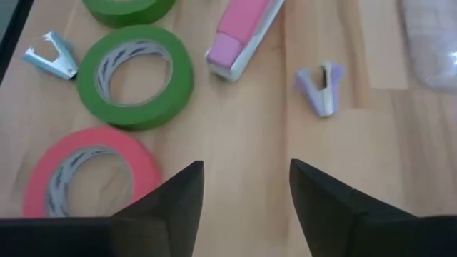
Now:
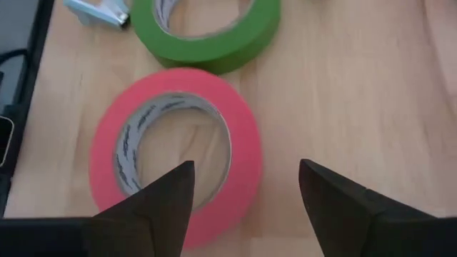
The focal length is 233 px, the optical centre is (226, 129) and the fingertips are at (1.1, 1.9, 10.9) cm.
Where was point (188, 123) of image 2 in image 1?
[111, 165]
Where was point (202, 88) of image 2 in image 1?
[120, 145]
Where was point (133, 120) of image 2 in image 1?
[66, 162]
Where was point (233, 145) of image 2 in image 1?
[134, 190]
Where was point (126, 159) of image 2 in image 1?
[57, 191]
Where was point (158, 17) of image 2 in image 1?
[99, 84]
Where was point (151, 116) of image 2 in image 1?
[82, 158]
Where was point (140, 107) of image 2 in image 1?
[72, 153]
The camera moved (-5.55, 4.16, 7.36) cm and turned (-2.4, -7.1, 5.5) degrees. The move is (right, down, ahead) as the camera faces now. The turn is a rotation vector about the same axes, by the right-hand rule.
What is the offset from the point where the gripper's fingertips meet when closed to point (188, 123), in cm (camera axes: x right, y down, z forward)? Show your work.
Match in image 1: (111, 165)
Lens distortion: small
Corrected for the turn = (111, 165) rotated by (2.4, 7.1, -5.5) degrees = (149, 162)
Shift in x = 149 - 188 = -39 px
Pixels from centre = 149 - 226 = -77 px
Depth = (focal length * move right - pixels from centre * move ahead) / shift = (233 * (-5.55) - (-77) * 7.36) / (-39) = (-1293.15 - (-566.72)) / (-39) = -726.43 / (-39) = 18.6 cm
Right of the camera = (x - centre x) * depth / focal length = (188 - 226) * 18.6 / 233 = -3.0 cm
Down from the camera = (y - centre y) * depth / focal length = (123 - 129) * 18.6 / 233 = -0.5 cm
Offset = (right, down, depth) - fingertips = (-3.0, -0.5, 18.6) - (1.1, 1.9, 10.9) = (-4.1, -2.4, 7.7) cm
If I closed now, would that point be between the fingertips? no
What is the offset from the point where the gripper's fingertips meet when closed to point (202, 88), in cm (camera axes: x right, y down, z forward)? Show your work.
Match in image 1: (120, 145)
Lens distortion: small
Corrected for the turn = (120, 145) rotated by (2.4, 7.1, -5.5) degrees = (155, 143)
Shift in y = 143 - 88 = 55 px
Pixels from centre = 143 - 129 = 14 px
Depth = (focal length * move down - pixels from centre * move ahead) / shift = (233 * 4.16 - 14 * 7.36) / 55 = (969.28 - 103.04) / 55 = 866.24 / 55 = 15.7 cm
Right of the camera = (x - centre x) * depth / focal length = (202 - 226) * 15.7 / 233 = -1.6 cm
Down from the camera = (y - centre y) * depth / focal length = (88 - 129) * 15.7 / 233 = -2.8 cm
Offset = (right, down, depth) - fingertips = (-1.6, -2.8, 15.7) - (1.1, 1.9, 10.9) = (-2.7, -4.7, 4.8) cm
If I closed now, would that point be between the fingertips? no
